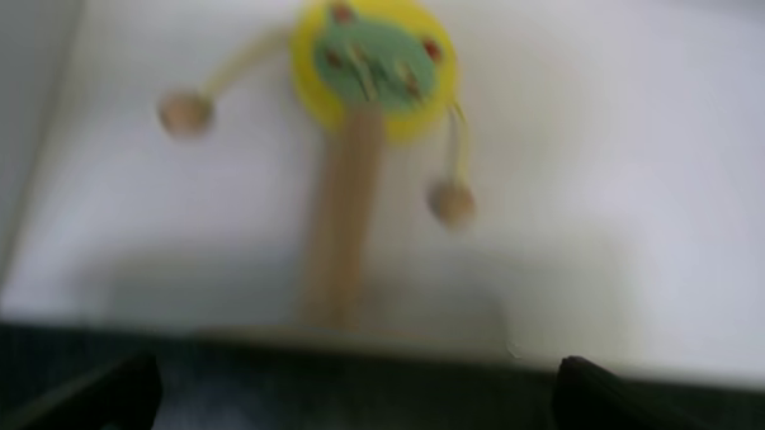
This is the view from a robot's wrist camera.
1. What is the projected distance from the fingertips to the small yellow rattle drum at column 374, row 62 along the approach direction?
approx. 66 mm
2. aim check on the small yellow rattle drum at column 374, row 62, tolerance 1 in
no
